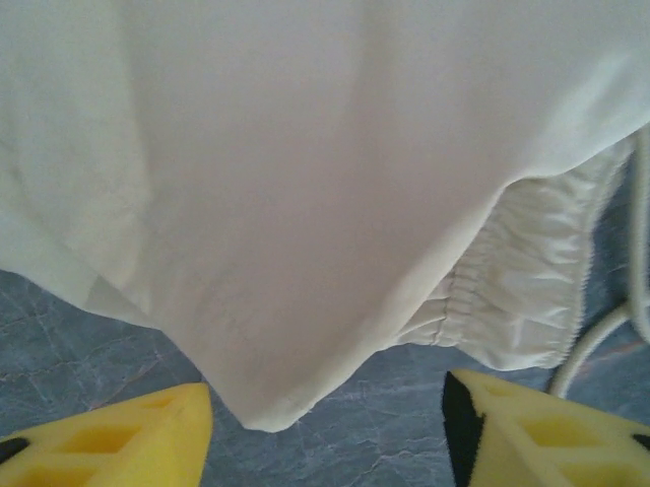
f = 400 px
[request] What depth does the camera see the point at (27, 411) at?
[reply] 17.1 cm
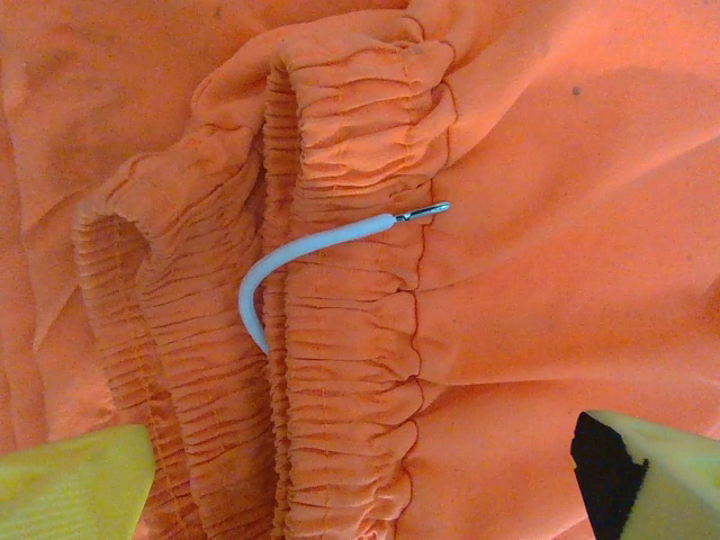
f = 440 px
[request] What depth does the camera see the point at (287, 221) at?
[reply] 12.3 cm
